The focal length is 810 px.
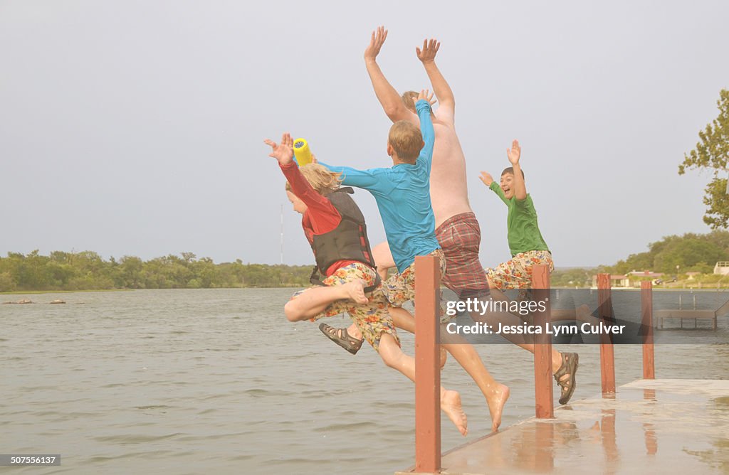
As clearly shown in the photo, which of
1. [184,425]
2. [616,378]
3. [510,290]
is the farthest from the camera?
[616,378]

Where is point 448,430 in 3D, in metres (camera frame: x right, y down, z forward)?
(1.12, 2.58, 10.84)

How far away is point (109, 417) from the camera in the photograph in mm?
14039

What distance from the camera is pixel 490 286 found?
7.20 m

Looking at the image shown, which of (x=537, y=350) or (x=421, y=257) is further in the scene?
(x=537, y=350)

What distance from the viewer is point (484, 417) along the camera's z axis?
1224cm

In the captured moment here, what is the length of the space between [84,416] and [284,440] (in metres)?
5.19

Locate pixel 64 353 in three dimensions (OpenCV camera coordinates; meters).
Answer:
(-10.78, 4.18, 29.20)

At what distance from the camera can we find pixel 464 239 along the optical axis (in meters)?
5.80

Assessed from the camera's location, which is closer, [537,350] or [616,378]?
[537,350]

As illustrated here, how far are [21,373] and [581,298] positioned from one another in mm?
16228

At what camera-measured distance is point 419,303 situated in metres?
4.66

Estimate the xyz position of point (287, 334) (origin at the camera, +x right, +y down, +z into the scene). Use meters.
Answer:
(-3.86, 4.90, 40.97)

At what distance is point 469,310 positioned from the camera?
6.12 metres

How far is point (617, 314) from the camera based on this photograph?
155 feet

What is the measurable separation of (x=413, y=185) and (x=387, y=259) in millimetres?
638

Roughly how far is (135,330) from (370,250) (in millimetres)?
40699

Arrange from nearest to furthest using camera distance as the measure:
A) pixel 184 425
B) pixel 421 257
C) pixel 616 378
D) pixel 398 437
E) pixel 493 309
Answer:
pixel 421 257 < pixel 493 309 < pixel 398 437 < pixel 184 425 < pixel 616 378

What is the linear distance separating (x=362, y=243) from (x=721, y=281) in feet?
270

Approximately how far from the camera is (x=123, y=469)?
9695mm

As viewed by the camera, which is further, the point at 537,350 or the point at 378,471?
the point at 378,471

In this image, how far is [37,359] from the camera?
2714 centimetres

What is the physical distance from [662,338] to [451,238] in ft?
94.0
